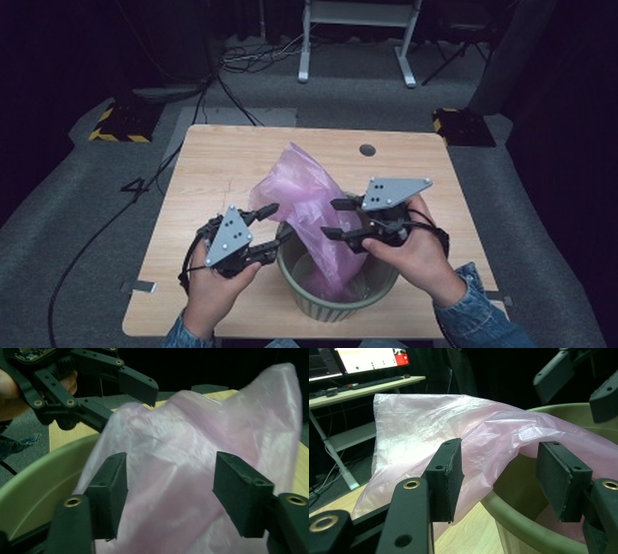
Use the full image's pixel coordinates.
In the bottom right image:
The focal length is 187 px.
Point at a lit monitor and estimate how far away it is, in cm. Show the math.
Position in the image: (363, 358)
Endpoints: (342, 360), (409, 360)
Apparent span = 409 - 342 = 67 px
Actual span: about 59.0 cm
Distance from the camera = focal length * actual span / apparent span = 187 * 59.0 / 67 = 164.7 cm
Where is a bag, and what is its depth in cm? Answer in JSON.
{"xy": [432, 421], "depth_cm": 17.9}
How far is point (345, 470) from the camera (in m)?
1.727
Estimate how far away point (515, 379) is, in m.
1.371
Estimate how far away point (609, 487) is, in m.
0.068
